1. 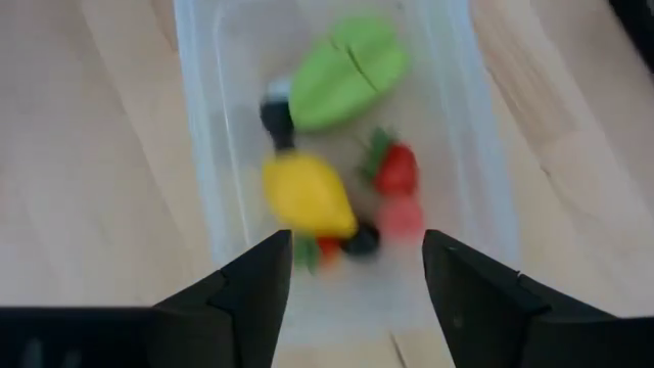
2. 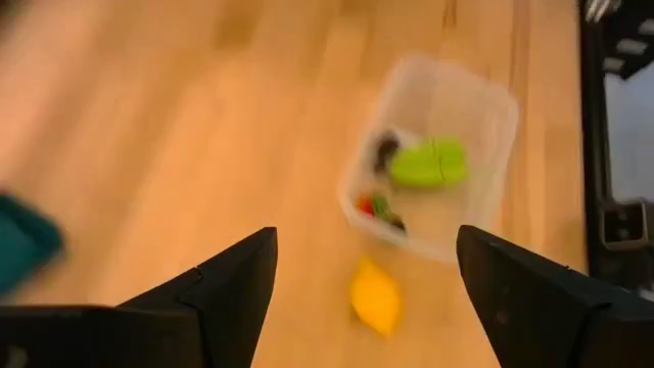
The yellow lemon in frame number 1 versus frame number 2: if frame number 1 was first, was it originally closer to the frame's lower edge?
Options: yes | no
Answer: no
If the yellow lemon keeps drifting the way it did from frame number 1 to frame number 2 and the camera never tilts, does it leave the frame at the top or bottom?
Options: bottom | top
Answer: bottom
